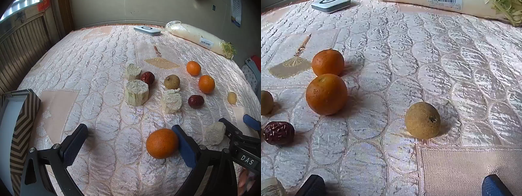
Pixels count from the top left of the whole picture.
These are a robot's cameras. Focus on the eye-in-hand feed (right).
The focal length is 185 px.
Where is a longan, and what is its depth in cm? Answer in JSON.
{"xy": [423, 119], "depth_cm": 11.9}
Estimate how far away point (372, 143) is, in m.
0.130
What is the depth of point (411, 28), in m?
0.236
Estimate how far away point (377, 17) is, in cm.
26.4
